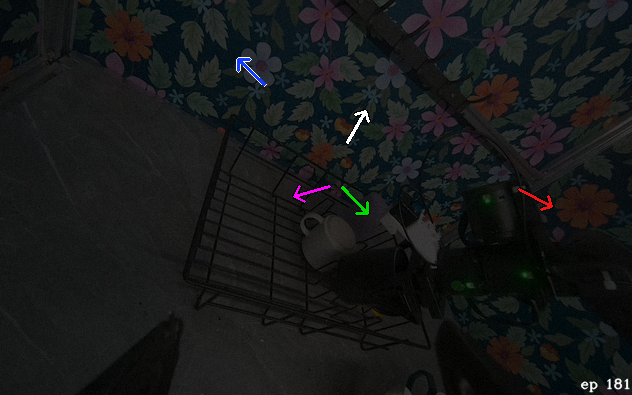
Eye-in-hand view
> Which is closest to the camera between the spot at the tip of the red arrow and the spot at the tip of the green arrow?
spot at the tip of the green arrow
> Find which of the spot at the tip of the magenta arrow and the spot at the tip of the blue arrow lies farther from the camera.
spot at the tip of the magenta arrow
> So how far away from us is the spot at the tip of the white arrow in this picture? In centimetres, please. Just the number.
66
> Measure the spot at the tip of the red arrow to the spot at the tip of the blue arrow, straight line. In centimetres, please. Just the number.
95
